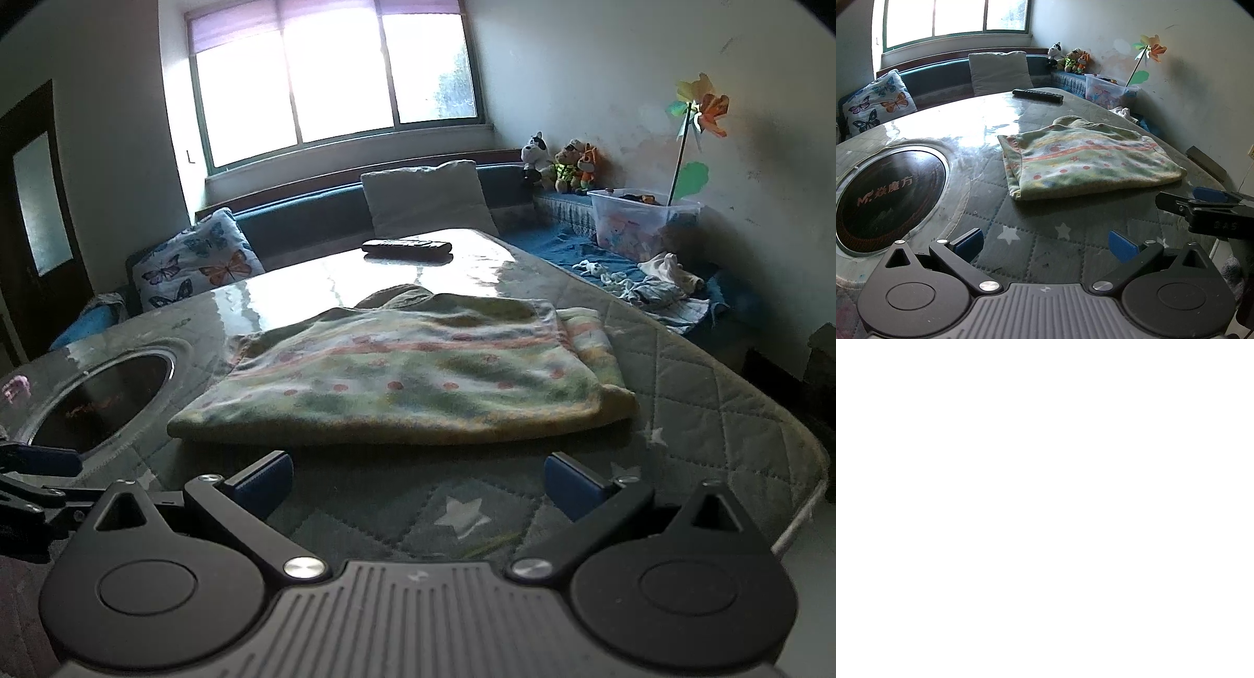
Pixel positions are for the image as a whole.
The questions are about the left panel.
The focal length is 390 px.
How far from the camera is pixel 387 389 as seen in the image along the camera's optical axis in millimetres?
244

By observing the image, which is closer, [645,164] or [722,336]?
[722,336]

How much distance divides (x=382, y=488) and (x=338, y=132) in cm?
280.0

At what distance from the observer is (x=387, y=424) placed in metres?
0.218

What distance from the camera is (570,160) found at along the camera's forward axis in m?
1.692

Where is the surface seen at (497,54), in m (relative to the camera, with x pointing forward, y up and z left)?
(1.979, 2.097, -0.538)

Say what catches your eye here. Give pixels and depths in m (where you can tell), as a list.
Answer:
- clear toy bin (641, 219)
- paper pinwheel (700, 112): 0.808 m

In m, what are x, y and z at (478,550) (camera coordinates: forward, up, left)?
(0.159, -0.085, -0.027)

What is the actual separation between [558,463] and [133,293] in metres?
2.115

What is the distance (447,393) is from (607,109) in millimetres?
1848

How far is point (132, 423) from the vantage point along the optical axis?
0.292 meters

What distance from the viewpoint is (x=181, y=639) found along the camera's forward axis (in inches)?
1.36

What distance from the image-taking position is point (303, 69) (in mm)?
2067

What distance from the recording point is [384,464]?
0.711 feet

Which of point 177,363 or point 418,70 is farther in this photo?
point 418,70

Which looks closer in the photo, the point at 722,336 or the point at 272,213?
the point at 722,336

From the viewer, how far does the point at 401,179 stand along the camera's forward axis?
175.1 cm

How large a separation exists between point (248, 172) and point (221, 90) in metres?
0.735
